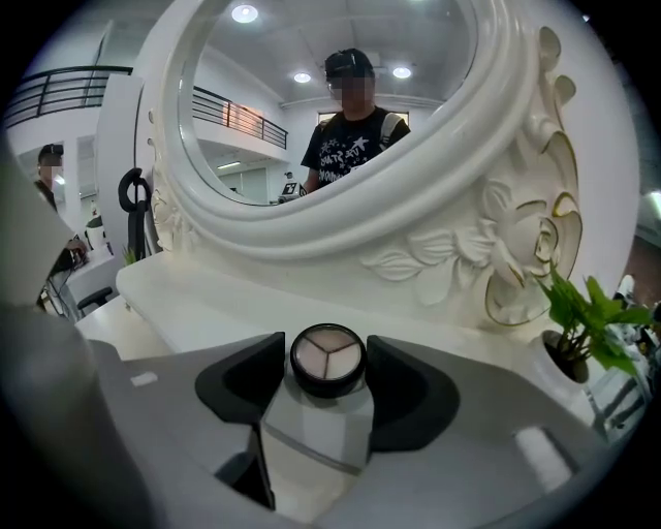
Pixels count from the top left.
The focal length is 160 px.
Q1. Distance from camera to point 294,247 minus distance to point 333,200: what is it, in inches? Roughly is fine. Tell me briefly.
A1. The depth of point 294,247 exceeds that of point 333,200 by 1 inch.

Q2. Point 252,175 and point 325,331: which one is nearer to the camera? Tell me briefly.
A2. Of point 252,175 and point 325,331, nearest the camera position is point 325,331.

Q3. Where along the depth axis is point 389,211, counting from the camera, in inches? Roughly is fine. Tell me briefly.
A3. From where the picture was taken, point 389,211 is about 4 inches away.

